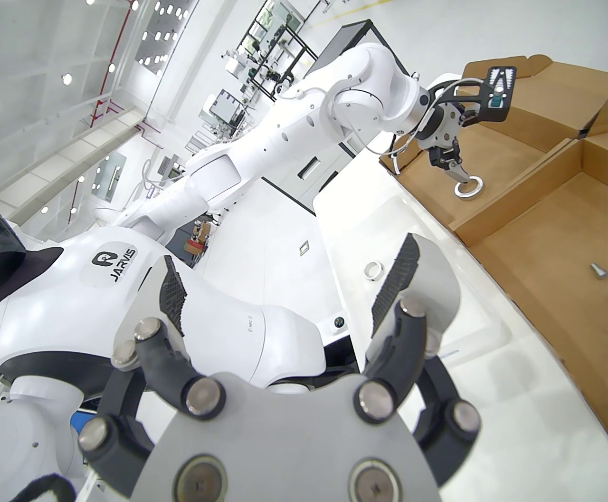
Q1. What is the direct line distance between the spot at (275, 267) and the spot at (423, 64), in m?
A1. Around 2.52m.

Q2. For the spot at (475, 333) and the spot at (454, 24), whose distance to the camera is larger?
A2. The spot at (454, 24).

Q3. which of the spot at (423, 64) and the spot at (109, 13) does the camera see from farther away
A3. The spot at (109, 13).

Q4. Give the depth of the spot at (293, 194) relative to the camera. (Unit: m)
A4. Around 1.11m.

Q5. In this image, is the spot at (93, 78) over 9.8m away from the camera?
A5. No.

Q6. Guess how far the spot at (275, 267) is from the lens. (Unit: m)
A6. Around 2.73m.

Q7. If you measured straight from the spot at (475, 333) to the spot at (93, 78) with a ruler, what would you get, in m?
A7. Around 6.74m.

